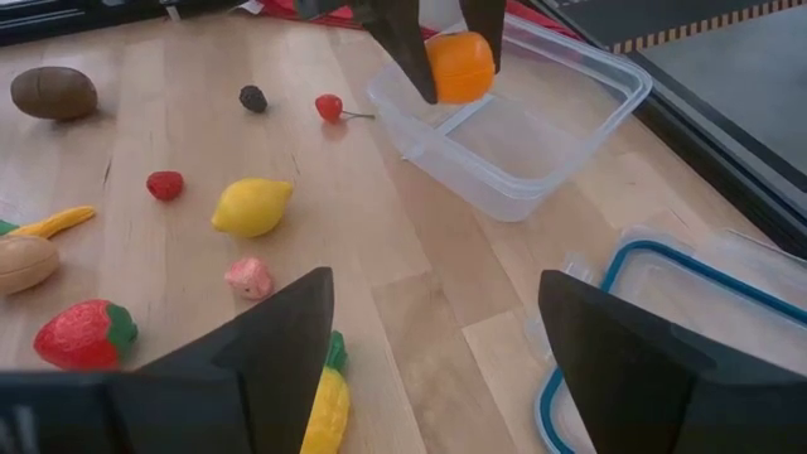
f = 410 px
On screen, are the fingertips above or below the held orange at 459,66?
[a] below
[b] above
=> a
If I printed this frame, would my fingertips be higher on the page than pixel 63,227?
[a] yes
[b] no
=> b
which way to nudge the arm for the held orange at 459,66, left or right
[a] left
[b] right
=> b
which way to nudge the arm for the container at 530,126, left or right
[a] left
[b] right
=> b
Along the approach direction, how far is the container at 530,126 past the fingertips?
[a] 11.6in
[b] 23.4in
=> a
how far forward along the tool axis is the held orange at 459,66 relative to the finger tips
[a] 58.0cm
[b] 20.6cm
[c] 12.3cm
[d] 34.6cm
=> b
